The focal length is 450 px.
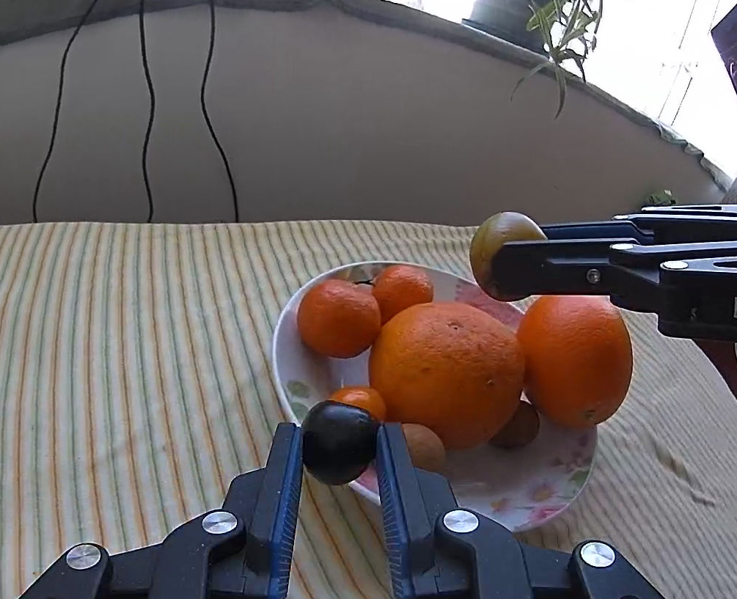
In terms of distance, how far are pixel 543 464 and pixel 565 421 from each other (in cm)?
2.4

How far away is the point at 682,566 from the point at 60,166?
59.6 cm

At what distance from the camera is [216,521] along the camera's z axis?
71mm

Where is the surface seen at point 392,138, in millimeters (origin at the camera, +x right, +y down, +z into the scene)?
(30, -191, 510)

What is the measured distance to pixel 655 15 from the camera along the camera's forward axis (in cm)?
131.6

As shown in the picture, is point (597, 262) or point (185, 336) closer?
point (597, 262)

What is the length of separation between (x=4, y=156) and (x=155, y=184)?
17.0cm

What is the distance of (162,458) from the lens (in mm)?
169

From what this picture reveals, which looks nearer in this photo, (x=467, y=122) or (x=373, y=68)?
(x=373, y=68)

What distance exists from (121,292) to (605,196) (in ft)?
2.55

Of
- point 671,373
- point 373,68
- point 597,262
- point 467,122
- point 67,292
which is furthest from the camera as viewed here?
point 467,122

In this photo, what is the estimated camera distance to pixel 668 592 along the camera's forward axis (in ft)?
0.55

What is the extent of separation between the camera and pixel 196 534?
0.07 meters

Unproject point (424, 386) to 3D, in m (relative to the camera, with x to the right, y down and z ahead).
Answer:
(0.023, 0.035, 0.181)

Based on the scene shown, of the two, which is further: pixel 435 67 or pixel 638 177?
pixel 638 177

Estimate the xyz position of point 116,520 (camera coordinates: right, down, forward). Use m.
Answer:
(-0.098, 0.087, 0.140)

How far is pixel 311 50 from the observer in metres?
0.40

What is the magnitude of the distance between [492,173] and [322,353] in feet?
1.59

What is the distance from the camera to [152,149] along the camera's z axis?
0.39m

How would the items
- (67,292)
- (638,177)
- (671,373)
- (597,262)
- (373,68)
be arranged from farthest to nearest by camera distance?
(638,177), (373,68), (671,373), (67,292), (597,262)

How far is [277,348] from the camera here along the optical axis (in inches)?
7.73

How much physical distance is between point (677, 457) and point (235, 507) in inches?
12.31

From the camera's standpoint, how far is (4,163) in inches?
12.65
